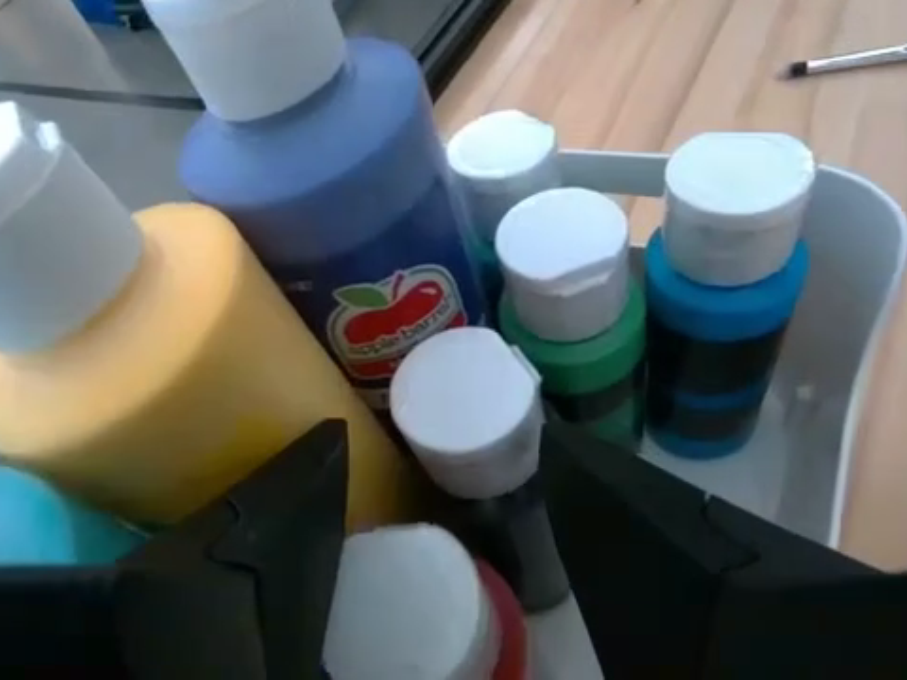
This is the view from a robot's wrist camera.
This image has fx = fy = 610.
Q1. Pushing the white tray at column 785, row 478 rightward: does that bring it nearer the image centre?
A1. no

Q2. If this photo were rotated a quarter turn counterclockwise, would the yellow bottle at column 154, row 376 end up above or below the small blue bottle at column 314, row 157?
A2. below

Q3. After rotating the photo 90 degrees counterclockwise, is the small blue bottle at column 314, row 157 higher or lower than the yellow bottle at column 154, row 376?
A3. higher

